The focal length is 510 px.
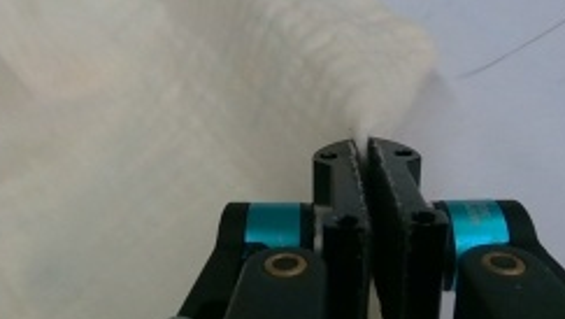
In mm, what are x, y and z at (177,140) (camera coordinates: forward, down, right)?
(146, -5, -30)

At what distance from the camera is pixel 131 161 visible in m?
0.145

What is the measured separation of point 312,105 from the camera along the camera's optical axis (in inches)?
4.95

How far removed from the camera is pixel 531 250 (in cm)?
7.5

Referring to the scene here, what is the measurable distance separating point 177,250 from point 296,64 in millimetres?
57

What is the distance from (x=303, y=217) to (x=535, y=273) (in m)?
0.036

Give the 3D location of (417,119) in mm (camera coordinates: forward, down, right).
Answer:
(149, -12, 40)

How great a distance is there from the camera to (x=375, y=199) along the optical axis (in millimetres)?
95

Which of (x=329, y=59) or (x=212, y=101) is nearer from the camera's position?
(x=329, y=59)

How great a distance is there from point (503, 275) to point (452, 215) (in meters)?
0.016

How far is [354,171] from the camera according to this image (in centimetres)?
9.3

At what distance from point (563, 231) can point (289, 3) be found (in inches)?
3.73

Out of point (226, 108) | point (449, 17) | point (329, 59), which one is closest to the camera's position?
point (329, 59)

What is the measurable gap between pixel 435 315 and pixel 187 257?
7.2 centimetres

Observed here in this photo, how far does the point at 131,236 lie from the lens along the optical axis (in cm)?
14.1

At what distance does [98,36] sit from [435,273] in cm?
14.3

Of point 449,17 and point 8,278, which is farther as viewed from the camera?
point 449,17

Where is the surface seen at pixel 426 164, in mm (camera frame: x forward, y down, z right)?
(141, 1, 41)

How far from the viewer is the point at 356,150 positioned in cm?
11.3

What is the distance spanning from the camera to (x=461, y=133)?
14.5cm

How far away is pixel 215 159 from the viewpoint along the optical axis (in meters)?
0.138

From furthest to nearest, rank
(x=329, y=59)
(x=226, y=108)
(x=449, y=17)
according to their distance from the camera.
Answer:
(x=449, y=17), (x=226, y=108), (x=329, y=59)

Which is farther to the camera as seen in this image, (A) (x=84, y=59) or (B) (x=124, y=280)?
(A) (x=84, y=59)
